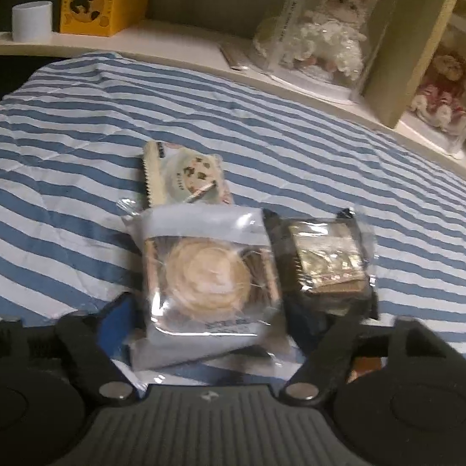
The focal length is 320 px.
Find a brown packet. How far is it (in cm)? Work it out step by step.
Pixel: (180, 173)
Edge pixels: (145, 173), (222, 171)
Apparent size = √((222 − 145)² + (173 − 171)²) = 77 px
Actual size ≈ 4.9 cm
Distance from the camera = focal length × actual size / apparent size = 320 × 4.9 / 77 = 20.4 cm
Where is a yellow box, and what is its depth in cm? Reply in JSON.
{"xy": [100, 9], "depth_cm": 35.9}
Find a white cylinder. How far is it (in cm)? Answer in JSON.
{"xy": [32, 18], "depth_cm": 33.3}
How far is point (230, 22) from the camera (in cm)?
54.3
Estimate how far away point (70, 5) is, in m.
0.35
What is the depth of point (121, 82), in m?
0.29
